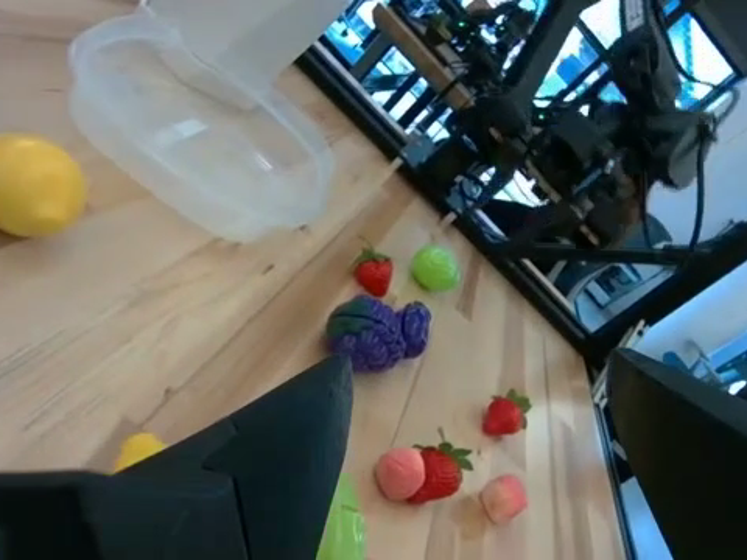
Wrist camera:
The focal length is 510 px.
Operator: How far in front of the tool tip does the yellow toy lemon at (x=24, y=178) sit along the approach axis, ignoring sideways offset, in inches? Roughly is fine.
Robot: 5 inches
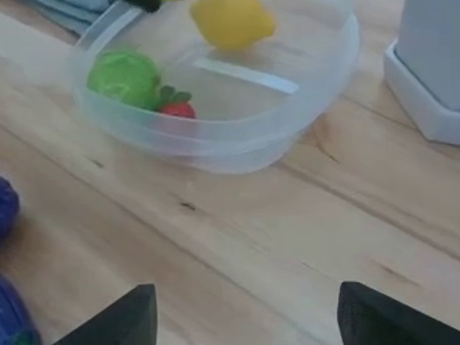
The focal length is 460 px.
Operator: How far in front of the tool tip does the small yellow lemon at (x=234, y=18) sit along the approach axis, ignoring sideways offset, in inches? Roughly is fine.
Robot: 10 inches
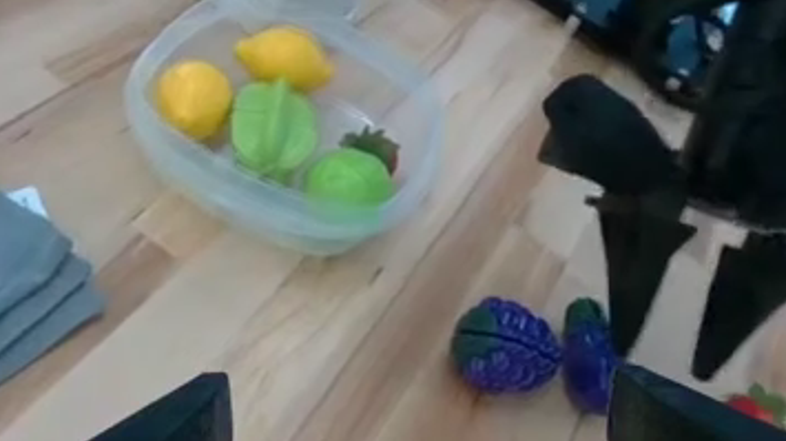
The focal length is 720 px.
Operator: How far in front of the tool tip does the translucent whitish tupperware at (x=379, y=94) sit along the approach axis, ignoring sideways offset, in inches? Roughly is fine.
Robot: 17 inches
